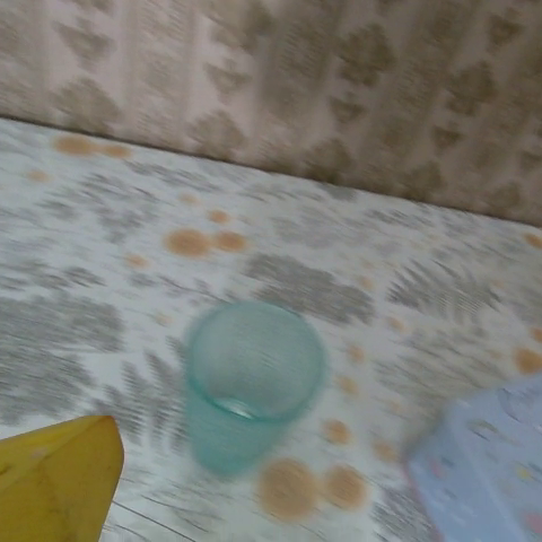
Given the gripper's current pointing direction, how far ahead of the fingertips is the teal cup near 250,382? The teal cup near 250,382 is 14.7 centimetres ahead.
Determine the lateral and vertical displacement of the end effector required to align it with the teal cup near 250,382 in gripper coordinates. Shift 5.3 centimetres left and 11.0 centimetres down.
